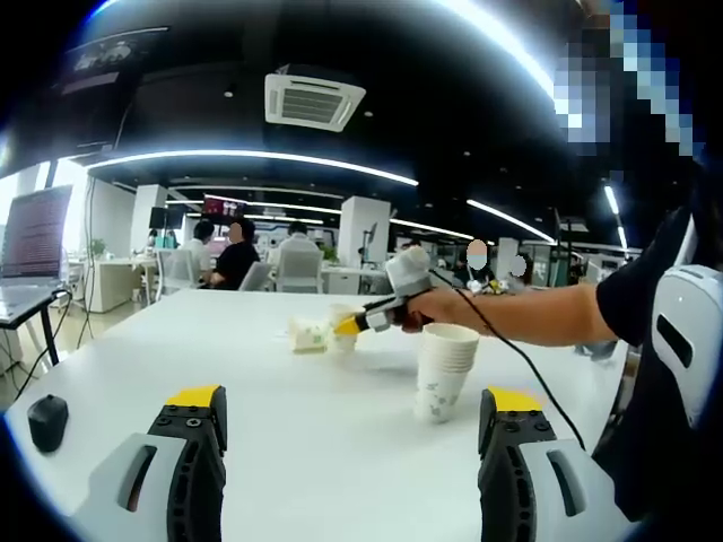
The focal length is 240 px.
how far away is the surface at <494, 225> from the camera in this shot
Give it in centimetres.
503.8
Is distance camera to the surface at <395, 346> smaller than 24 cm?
Nope
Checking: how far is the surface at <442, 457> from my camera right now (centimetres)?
19.5
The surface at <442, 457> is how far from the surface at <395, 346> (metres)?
0.361
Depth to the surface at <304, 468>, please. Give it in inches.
6.9
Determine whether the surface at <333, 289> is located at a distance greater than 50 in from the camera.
Yep
